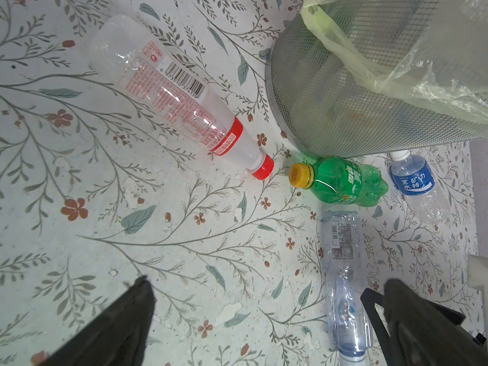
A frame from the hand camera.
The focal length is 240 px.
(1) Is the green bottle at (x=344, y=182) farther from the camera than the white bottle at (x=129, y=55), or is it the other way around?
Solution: green bottle
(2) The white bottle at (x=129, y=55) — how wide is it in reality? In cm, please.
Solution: 4.7
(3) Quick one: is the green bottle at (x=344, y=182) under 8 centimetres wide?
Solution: Yes
